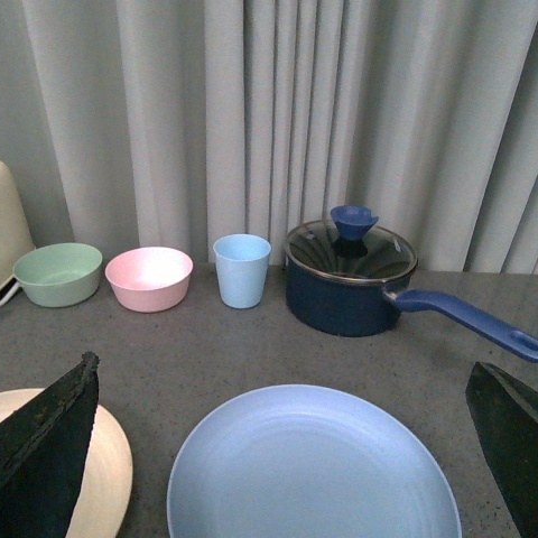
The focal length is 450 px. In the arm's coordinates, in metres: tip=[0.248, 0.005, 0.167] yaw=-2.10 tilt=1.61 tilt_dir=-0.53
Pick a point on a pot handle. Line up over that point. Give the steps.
Pot handle: pixel (473, 322)
Where the gripper would land: below the picture
Offset right in the picture ~ 0.217 m
Offset up in the picture ~ 0.291 m
Picture right, in the arm's axes = (cos(yaw), sin(yaw)) = (cos(-2.10), sin(-2.10)) = (-0.505, -0.863)
Picture up, in the arm's axes = (-sin(yaw), cos(yaw)) = (0.863, -0.505)
Move = offset right * picture right + offset up * picture up = 0.217 * (-0.505, -0.863) + 0.291 * (0.863, -0.505) = (0.142, -0.334) m
Goal = tip + move = (0.248, 0.005) + (0.142, -0.334) = (0.390, -0.329) m
Distance to move = sqrt(0.142**2 + (-0.334)**2) = 0.363 m
Lined up before moving (within 0.02 m)? 0.363 >= 0.02, so no
